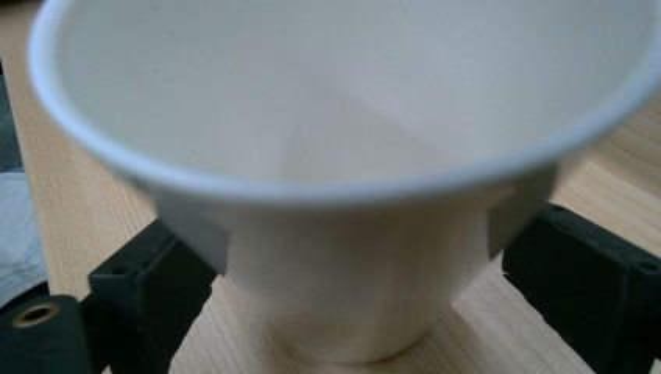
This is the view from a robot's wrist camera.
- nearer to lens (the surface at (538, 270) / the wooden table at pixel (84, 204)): the surface at (538, 270)
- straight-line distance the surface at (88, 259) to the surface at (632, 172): 228 mm
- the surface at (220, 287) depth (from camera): 125 mm
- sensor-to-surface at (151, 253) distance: 66 mm
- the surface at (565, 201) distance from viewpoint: 137 mm
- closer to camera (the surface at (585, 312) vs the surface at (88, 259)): the surface at (585, 312)
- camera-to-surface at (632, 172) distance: 142 mm
